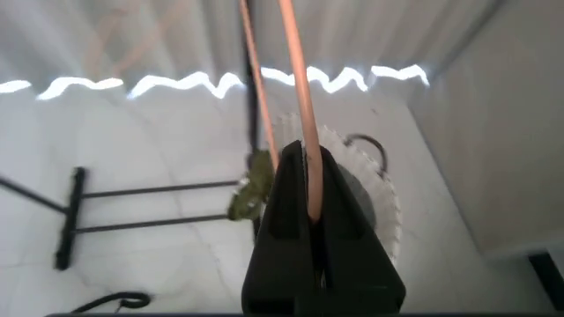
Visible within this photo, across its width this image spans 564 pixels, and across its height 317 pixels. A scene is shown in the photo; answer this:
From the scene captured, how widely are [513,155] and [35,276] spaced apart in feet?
5.958

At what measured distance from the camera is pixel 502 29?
1.080m

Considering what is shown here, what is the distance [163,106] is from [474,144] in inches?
56.12

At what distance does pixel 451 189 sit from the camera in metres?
1.324

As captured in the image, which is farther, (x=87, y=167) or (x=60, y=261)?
(x=87, y=167)

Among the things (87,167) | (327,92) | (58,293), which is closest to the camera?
(58,293)

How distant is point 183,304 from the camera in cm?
102.3

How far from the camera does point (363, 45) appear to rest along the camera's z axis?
1368 millimetres

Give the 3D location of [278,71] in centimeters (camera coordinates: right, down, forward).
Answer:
(-1.5, -45.4, 148.9)

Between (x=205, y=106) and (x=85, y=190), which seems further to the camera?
(x=205, y=106)

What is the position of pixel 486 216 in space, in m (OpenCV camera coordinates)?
(0.846, 0.239, 1.163)

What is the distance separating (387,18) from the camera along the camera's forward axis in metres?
1.239

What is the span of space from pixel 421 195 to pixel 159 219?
115.3 cm

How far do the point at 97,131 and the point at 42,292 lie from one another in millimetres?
673

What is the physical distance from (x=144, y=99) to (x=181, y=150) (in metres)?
0.352

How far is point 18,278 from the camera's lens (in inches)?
39.82

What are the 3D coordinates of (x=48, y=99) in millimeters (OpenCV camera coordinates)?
(-1123, -286, 1351)

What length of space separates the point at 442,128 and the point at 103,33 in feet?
5.099

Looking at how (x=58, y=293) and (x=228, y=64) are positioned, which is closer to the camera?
(x=58, y=293)

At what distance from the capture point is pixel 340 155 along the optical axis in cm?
91.7

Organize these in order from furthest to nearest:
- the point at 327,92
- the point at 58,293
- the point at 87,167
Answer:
the point at 327,92, the point at 87,167, the point at 58,293

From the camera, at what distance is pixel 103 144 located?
50.06 inches

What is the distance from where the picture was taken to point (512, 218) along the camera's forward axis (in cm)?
106.2
